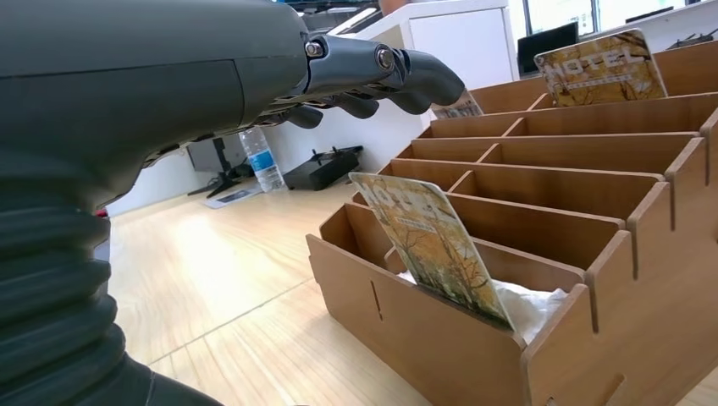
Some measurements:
From the viewpoint of this shot, is the spot at (427, 46) under 10 in away? -> no
Which has the larger distance to the camera, the spot at (575, 370) or the spot at (653, 94)? -> Between the spot at (575, 370) and the spot at (653, 94), the more distant from the lens is the spot at (653, 94).
Please report the distance between the lens and the spot at (655, 117). -> Looking through the camera, the spot at (655, 117) is about 6.2 in away.
